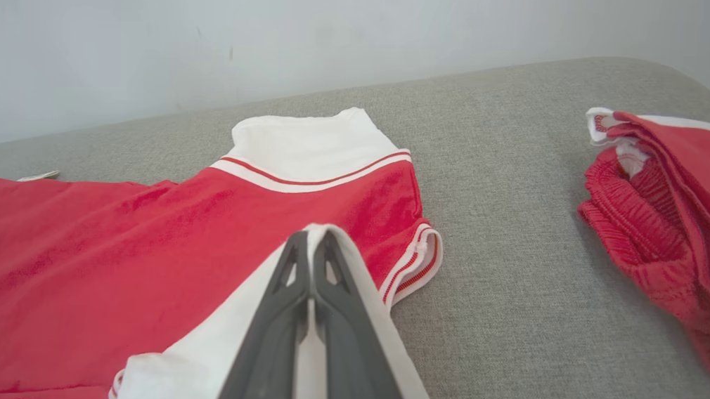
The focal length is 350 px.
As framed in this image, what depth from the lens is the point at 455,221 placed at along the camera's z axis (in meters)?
0.223

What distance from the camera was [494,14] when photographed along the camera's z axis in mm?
466

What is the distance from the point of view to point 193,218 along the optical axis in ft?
0.780

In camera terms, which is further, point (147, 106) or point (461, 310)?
point (147, 106)

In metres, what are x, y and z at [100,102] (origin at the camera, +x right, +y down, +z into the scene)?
(-0.411, -0.158, 0.535)

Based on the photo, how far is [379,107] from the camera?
0.338 meters

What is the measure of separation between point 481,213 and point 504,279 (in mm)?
48

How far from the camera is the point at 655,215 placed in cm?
17.7

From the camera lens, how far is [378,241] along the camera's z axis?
204 mm

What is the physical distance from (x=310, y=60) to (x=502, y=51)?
0.260 m

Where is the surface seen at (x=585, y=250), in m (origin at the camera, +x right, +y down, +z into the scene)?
(0.130, 0.029, 0.203)

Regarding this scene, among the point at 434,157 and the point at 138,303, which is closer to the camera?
the point at 138,303

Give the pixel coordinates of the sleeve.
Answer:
(224,346)

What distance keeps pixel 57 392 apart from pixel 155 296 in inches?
2.85

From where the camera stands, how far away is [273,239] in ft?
0.715

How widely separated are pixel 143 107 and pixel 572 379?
631 millimetres

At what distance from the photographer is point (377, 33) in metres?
0.480

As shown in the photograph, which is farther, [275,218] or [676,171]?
[275,218]
